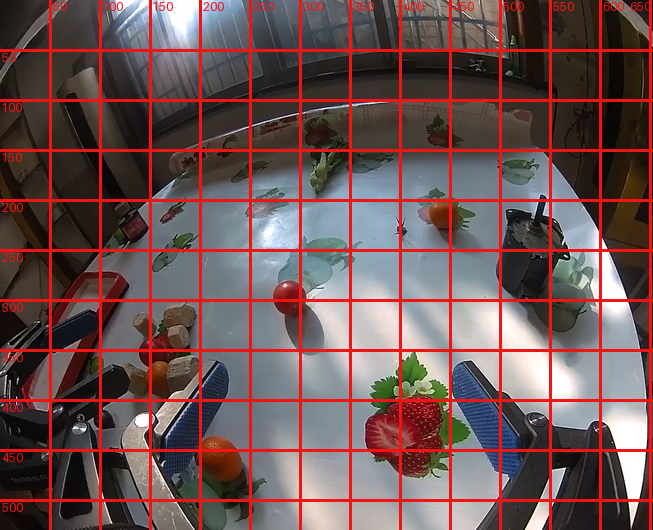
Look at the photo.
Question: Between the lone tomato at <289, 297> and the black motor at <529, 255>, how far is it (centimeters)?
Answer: roughly 21.3 centimetres

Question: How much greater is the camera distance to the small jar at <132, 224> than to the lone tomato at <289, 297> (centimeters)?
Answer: roughly 22.9 centimetres

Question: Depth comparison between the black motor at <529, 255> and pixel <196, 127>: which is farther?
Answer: pixel <196, 127>

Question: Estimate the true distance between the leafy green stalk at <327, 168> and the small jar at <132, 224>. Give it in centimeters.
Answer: roughly 42.7 centimetres

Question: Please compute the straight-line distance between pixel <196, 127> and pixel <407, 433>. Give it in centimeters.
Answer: roughly 191.3 centimetres

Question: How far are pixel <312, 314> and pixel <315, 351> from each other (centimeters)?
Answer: roughly 4.0 centimetres

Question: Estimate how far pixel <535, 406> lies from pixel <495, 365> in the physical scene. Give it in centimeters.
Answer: roughly 5.0 centimetres

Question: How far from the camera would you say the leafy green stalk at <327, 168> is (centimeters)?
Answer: roughly 42.5 centimetres

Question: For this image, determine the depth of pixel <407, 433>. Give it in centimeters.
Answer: roughly 15.4 centimetres

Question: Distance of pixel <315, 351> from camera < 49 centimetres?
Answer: yes

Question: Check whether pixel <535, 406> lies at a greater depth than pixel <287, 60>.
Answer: no

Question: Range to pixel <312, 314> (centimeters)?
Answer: roughly 25.0 centimetres

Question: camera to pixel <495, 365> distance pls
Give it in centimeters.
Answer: roughly 17.1 centimetres

